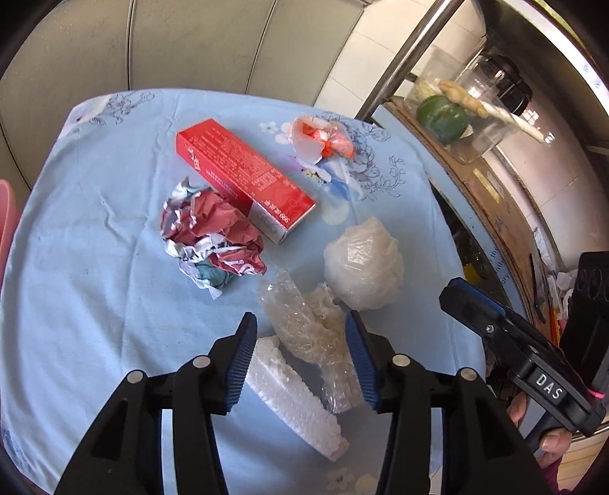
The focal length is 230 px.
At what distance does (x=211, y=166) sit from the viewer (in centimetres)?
16.7

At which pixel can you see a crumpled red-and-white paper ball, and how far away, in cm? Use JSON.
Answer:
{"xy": [213, 236], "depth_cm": 12.1}

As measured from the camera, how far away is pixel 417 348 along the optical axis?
0.188m

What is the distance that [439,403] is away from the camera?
61 mm

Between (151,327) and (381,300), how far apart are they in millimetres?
152

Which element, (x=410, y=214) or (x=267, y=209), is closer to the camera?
(x=267, y=209)

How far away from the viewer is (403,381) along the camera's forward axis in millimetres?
66

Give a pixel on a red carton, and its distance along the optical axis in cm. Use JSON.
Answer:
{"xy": [244, 179], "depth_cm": 16.9}

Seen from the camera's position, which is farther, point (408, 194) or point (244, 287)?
point (408, 194)

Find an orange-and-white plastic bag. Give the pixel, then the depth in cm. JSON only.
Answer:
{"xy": [324, 141], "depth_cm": 22.4}

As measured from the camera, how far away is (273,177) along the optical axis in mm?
181

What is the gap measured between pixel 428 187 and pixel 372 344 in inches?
11.43

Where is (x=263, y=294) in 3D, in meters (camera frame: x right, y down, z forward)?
(-0.024, 0.022, 0.143)

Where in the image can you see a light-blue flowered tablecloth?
[95, 274]

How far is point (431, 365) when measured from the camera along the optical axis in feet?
0.608

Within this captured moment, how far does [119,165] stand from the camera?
0.511 feet

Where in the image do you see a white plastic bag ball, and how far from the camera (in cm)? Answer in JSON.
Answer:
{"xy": [364, 263], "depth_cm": 14.3}

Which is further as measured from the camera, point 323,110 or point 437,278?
point 323,110

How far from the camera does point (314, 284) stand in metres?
0.181

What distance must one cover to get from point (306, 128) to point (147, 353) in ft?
0.773

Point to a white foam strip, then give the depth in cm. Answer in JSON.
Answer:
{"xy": [293, 396], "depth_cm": 12.2}

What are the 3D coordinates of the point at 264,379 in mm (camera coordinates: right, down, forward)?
(-22, 70, 123)

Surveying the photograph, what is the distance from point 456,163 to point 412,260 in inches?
10.23
